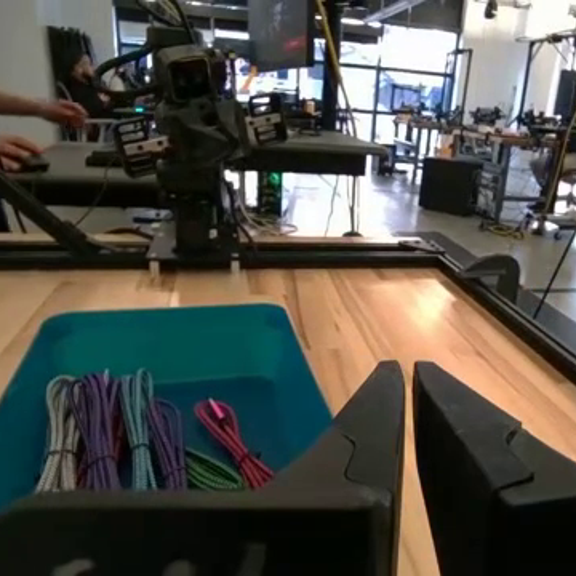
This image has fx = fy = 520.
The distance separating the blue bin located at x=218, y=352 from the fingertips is 16 in.
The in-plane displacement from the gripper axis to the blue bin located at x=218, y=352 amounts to 6 in to the left and 7 in down.
